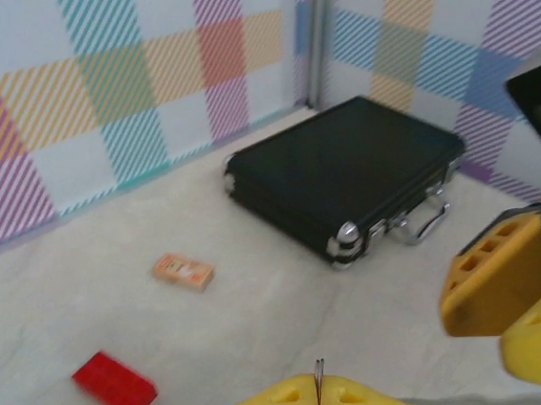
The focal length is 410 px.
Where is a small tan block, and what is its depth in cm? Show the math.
Pixel: (173, 269)
Endpoints: (157, 263), (211, 279)
Size in the image = sqrt((211 - 157)^2 + (279 - 263)^2) = 56 px
True size: about 6.2 cm
Depth = focal length * true size / size in the image = 410 * 6.2 / 56 = 45.4 cm
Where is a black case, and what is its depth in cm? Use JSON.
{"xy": [339, 180], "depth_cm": 50.0}
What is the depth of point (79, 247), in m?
0.477
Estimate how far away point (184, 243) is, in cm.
49.3
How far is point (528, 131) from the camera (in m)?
0.632
